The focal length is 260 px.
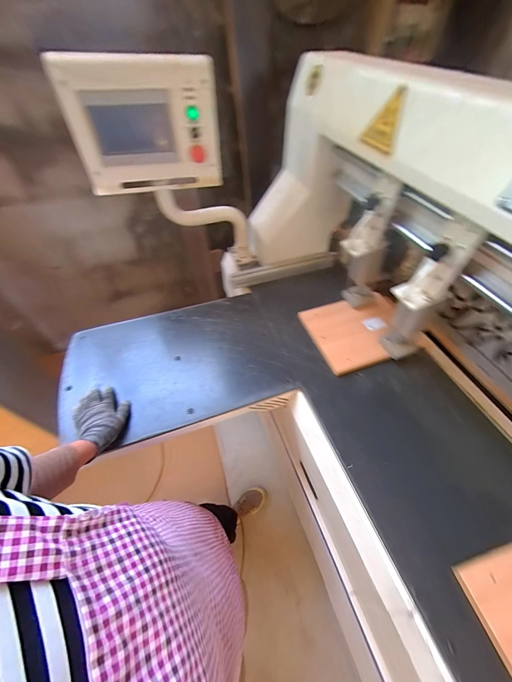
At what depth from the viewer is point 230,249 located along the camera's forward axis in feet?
3.536

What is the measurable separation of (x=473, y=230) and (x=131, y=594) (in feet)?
2.134

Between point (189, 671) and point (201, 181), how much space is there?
0.941 m

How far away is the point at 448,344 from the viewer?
5.020ft

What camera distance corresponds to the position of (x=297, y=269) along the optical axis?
3.248 ft

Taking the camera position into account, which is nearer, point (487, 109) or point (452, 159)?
point (487, 109)

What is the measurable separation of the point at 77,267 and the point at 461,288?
5.409 ft

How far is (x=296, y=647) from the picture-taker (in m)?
1.086

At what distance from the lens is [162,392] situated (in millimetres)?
694

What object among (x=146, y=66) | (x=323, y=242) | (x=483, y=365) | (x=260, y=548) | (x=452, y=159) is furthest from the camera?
(x=483, y=365)

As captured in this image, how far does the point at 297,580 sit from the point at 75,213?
1962 millimetres

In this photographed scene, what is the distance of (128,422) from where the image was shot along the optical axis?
637 millimetres

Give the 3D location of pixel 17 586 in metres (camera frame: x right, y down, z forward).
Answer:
(-0.156, 0.161, 0.173)

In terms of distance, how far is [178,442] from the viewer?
1.342 m

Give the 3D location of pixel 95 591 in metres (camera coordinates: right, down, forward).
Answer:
(-0.120, 0.188, 0.198)

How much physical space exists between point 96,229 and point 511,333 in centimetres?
161.6

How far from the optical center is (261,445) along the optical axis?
1376 millimetres

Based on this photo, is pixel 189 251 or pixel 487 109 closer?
pixel 487 109

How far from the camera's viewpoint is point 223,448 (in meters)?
1.390

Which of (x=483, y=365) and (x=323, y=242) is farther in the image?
(x=483, y=365)

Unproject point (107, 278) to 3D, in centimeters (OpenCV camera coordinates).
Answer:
(-84.1, -35.3, 149.6)

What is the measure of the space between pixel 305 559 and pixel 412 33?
2364 millimetres

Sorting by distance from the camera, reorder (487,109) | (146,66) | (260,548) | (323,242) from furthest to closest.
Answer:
(260,548) > (323,242) > (146,66) > (487,109)
